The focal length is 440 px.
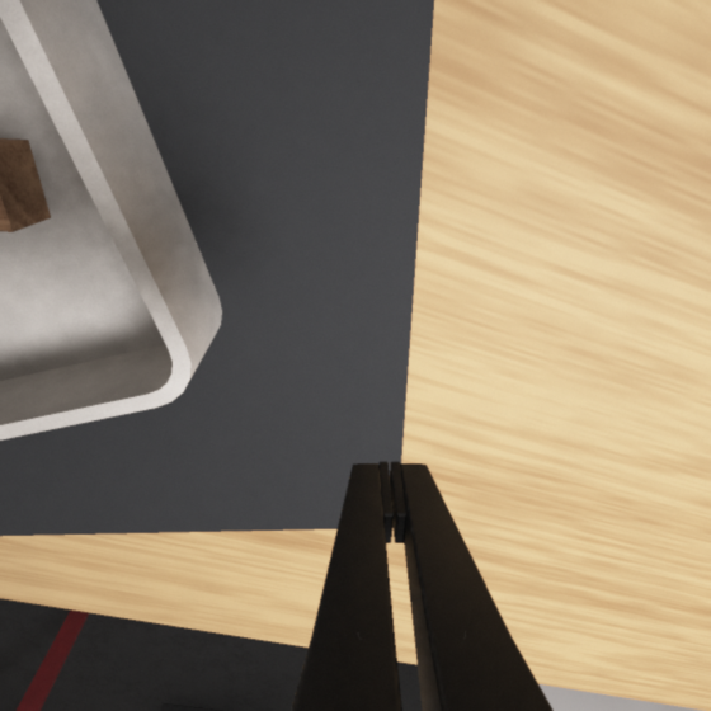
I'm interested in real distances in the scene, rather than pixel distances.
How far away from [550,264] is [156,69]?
0.202 meters

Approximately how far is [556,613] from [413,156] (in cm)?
39.7

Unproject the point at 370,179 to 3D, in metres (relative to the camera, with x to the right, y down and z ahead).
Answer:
(0.007, -0.082, 0.203)

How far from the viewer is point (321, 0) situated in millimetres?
170

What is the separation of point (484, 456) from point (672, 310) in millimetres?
137

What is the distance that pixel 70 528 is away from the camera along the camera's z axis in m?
0.313

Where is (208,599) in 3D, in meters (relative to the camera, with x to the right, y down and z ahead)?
(-0.121, 0.202, 0.360)

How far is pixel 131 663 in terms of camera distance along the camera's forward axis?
6.368 feet

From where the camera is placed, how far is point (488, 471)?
0.297 meters

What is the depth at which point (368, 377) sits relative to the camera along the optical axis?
256 millimetres

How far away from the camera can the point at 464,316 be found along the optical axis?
0.239 m

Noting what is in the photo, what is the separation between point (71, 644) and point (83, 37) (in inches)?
82.27

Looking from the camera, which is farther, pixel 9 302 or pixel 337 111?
pixel 9 302

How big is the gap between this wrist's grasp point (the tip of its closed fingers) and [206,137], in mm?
167

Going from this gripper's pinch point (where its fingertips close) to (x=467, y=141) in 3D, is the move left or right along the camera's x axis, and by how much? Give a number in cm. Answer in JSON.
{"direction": "right", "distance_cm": 4.2}

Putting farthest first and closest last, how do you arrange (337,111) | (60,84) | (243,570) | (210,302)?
(243,570) → (210,302) → (337,111) → (60,84)

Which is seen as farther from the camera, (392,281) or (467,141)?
(392,281)

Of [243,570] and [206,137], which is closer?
[206,137]

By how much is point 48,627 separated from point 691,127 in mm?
2455

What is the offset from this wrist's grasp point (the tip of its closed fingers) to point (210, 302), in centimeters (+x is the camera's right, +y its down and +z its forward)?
(-8.1, -5.7, 10.2)

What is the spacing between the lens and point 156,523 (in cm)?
31.3

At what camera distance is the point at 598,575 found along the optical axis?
1.173 ft

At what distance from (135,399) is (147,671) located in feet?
7.959

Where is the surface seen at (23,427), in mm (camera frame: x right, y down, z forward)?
(-152, 33, 200)

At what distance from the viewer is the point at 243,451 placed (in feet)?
0.924

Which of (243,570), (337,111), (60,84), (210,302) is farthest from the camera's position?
(243,570)

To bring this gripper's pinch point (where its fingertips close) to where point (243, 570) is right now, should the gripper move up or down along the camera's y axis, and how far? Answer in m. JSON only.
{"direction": "down", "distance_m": 0.138}
